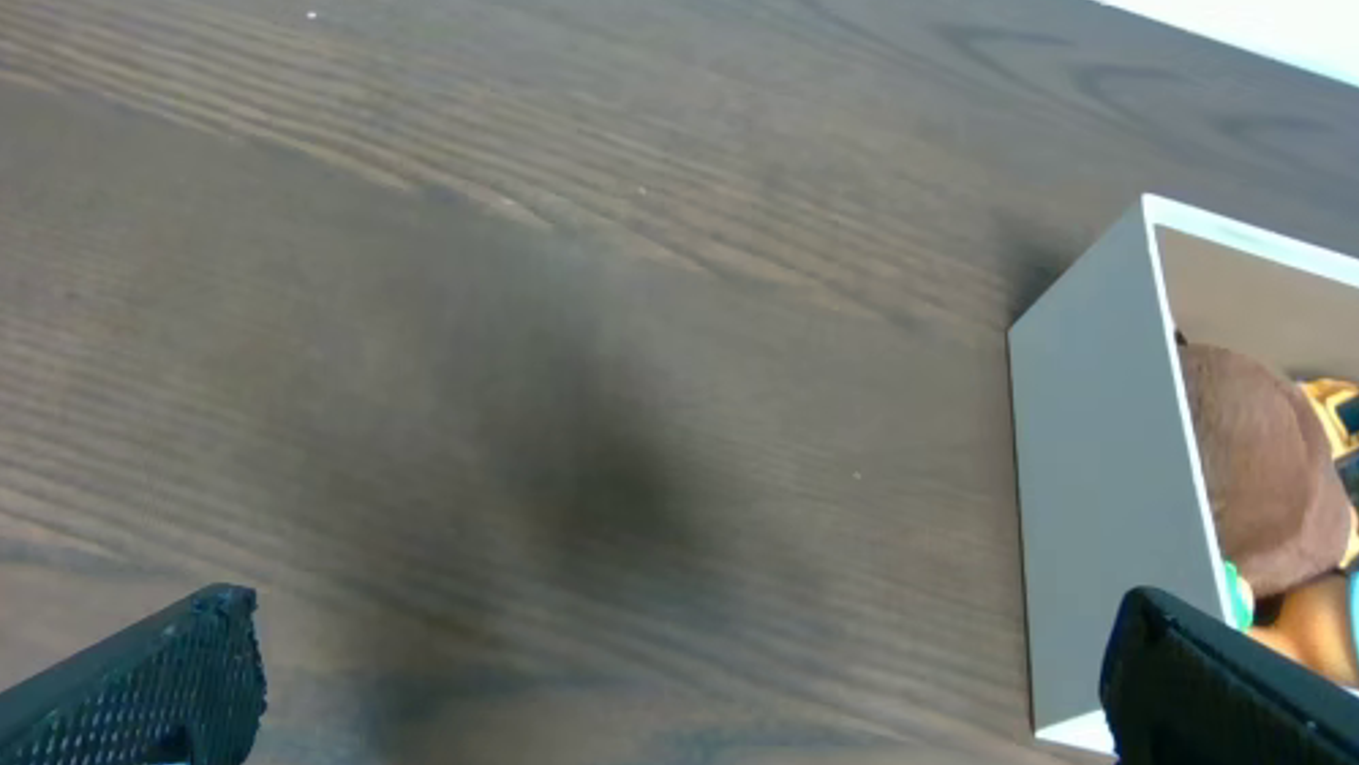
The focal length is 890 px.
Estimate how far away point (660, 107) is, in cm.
45.9
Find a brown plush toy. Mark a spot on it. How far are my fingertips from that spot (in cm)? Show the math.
Where the fingertips would meet: at (660, 635), depth ≈ 9.5 cm
Brown plush toy: at (1278, 499), depth ≈ 30.2 cm
Ahead = object depth - fingertip depth = 30.2 - 9.5 = 20.7 cm
Right of the fingertips ≈ 21.0 cm
Down from the fingertips ≈ 2.7 cm
Total distance = √(ahead² + right² + down²) = √(20.7² + 21.0² + 2.7²) = 29.6 cm
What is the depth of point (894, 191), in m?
0.466
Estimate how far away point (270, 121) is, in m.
0.395
